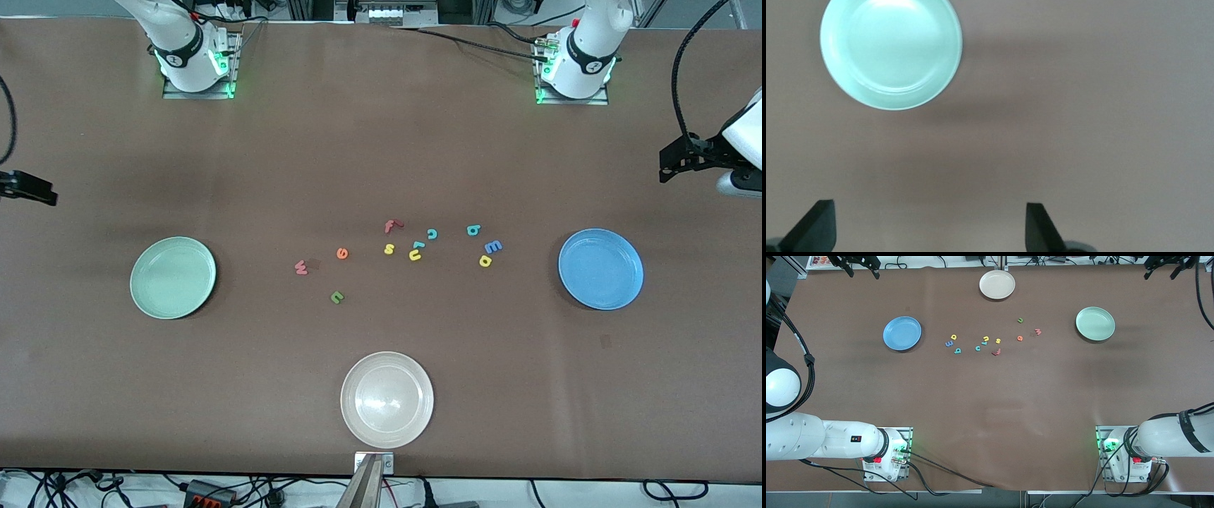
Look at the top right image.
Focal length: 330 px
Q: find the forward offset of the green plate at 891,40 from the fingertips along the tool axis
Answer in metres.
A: 0.328 m or so.
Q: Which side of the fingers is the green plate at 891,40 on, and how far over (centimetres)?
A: That's 8.0 cm left.
